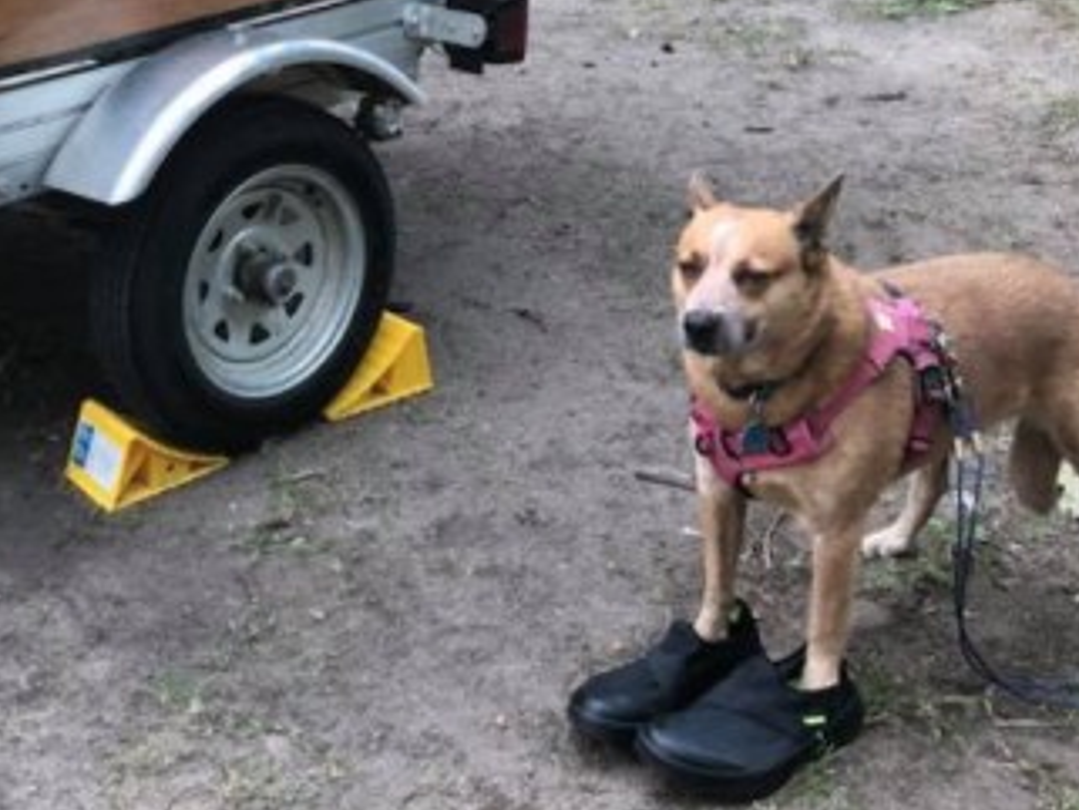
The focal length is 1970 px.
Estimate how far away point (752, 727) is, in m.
3.226
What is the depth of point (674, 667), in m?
3.352
